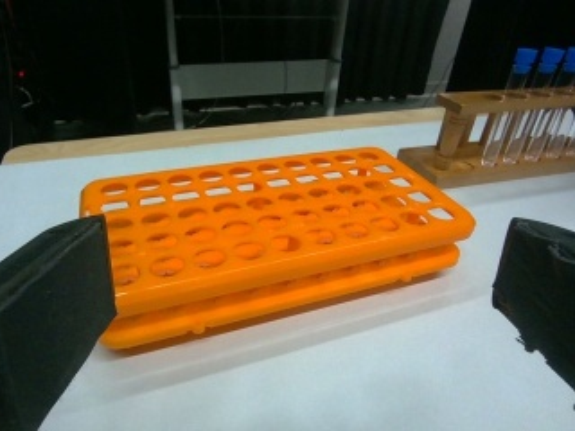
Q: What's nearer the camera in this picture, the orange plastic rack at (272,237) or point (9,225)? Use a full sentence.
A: Checking the orange plastic rack at (272,237) against point (9,225), the one with less depth is the orange plastic rack at (272,237).
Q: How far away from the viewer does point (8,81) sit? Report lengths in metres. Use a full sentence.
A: The depth of point (8,81) is 1.169 m.
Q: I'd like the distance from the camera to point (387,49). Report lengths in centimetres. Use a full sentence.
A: The range from the camera to point (387,49) is 246.6 cm.
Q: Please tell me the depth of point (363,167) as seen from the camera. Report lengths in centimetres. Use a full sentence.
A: From where the picture was taken, point (363,167) is about 31.6 cm away.
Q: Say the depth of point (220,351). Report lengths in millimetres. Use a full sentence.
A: Point (220,351) appears at a camera distance of 219 mm.
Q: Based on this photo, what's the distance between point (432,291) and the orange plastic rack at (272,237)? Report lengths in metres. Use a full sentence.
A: Between point (432,291) and the orange plastic rack at (272,237), the distance is 0.123 m.
